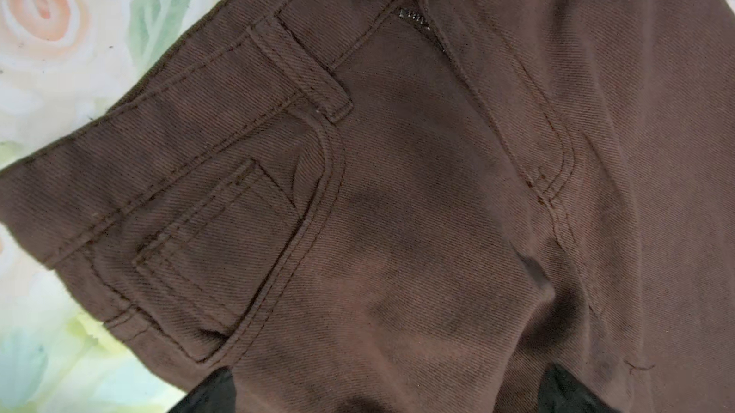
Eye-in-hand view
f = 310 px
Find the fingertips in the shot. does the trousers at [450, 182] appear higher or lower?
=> In the shot, the trousers at [450, 182] appears higher than the fingertips.
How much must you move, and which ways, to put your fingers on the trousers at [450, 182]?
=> It's 1.4 inches to the right, 0.9 inches up and 3.2 inches forward.
